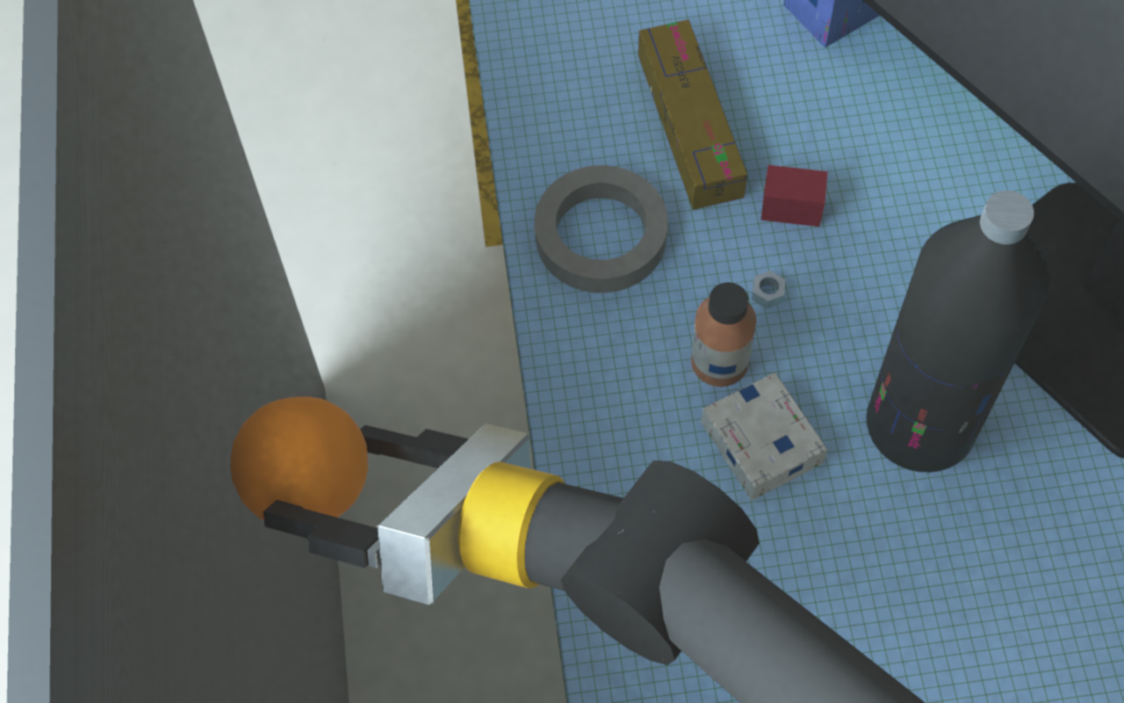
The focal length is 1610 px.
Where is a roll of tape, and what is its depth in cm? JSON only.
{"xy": [593, 188], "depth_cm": 137.6}
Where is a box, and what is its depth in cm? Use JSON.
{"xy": [691, 115], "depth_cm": 138.3}
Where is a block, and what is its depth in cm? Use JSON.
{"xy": [794, 195], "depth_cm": 134.4}
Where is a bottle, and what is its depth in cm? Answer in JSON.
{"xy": [724, 336], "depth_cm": 123.7}
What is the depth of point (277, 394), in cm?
168.1
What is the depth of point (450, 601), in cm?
202.7
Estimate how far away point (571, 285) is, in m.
1.35
